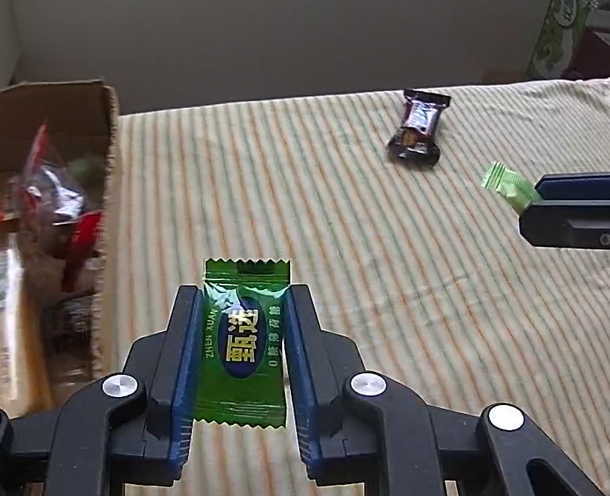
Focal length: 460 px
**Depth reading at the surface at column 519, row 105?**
40.3 cm

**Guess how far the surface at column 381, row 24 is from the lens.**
77.3 cm

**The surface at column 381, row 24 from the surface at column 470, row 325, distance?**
70.0 cm

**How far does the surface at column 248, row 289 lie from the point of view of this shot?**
11.9 cm

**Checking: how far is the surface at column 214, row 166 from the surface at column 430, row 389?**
19.7 cm

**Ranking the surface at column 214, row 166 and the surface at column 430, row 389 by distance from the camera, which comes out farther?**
The surface at column 214, row 166

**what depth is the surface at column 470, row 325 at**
24.9 cm

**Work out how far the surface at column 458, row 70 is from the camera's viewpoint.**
91.5 cm

